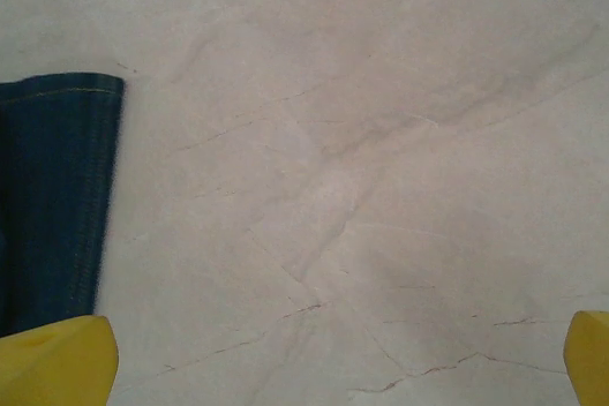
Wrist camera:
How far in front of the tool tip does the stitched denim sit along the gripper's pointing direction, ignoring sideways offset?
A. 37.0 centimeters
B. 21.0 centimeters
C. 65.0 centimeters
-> B. 21.0 centimeters
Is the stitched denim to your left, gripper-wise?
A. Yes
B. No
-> A. Yes
